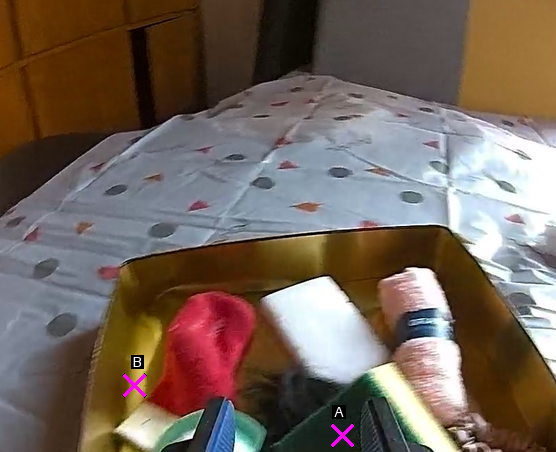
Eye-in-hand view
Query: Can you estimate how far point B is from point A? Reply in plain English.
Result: The real-world distance between point A and point B is approximately 17.5 centimeters.
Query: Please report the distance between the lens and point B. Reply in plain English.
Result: The z-distance from the camera to point B is 28.3 centimeters.
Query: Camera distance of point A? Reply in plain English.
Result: From the viewpoint of this photo, point A is 17.3 centimeters away.
